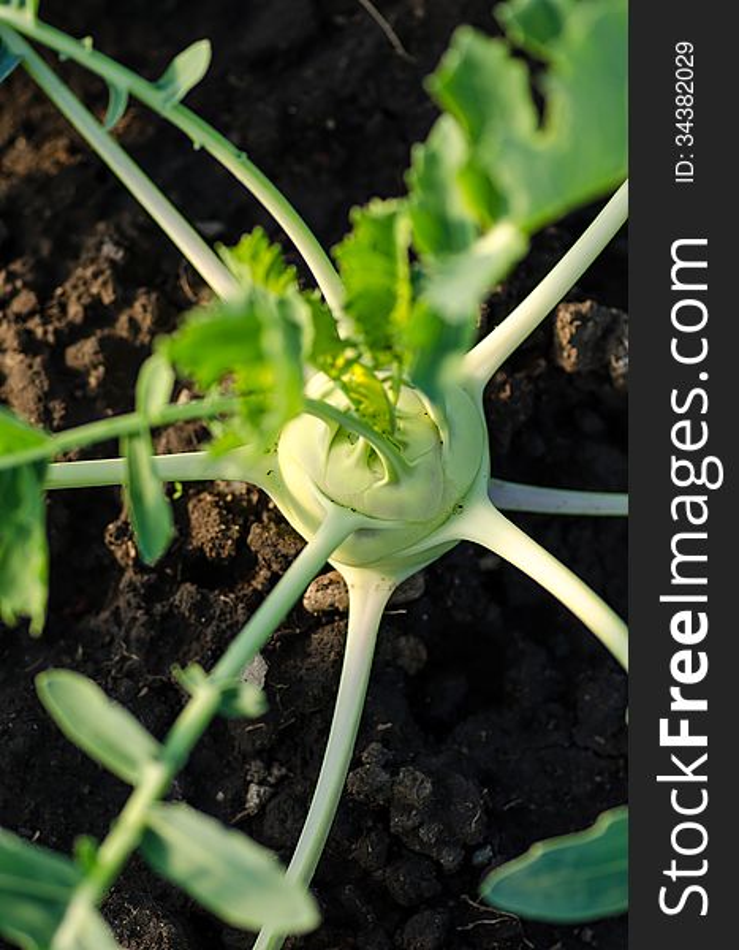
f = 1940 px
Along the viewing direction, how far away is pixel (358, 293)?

22.1 inches.

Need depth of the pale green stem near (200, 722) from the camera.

20.3 inches.

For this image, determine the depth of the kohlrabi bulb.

25.5 inches.

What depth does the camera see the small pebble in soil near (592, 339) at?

30.2 inches.

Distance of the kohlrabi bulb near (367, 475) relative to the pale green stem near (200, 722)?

6.1 inches.

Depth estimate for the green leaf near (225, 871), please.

19.6 inches.

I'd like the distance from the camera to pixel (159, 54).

33.7 inches.

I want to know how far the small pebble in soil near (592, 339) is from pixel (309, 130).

6.5 inches.

